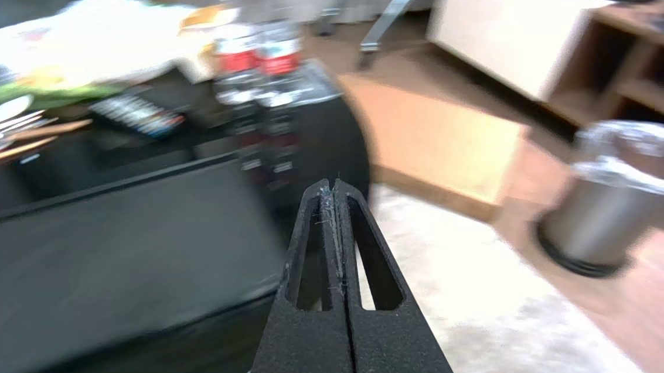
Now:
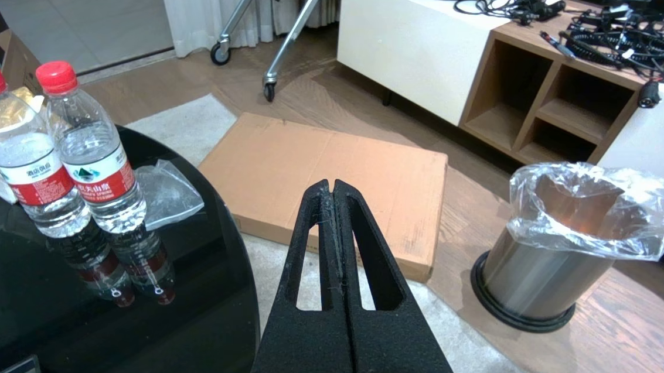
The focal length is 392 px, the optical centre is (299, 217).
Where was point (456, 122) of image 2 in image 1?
[539, 96]
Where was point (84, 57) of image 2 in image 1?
hidden
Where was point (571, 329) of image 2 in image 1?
[621, 280]
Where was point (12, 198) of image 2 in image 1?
[204, 77]
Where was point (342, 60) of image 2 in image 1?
[433, 39]
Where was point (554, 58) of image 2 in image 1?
[648, 35]
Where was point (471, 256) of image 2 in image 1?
[533, 211]
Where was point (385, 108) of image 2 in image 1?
[472, 86]
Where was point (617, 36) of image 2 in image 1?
out of view
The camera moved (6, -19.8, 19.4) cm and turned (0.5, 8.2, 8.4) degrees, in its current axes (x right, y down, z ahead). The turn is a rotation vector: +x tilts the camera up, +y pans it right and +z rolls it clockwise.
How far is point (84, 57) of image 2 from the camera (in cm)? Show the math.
Match in image 1: hidden, so can't triangulate
Depth by eye ~ 189.0 cm
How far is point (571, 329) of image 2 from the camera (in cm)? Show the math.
Match in image 1: (621, 280)
Lens distortion: small
Without the rotation = (621, 280) rotated by (-0.5, -8.2, -8.4) degrees = (542, 238)
Shift in y = 238 - 329 = -91 px
Pixels from centre = 238 - 217 = 21 px
Depth = (focal length * move down - pixels from centre * move ahead) / shift = (392 * (-19.8) - 21 * 19.4) / (-91) = (-7761.6 - 407.4) / (-91) = -8169 / (-91) = 89.8 cm
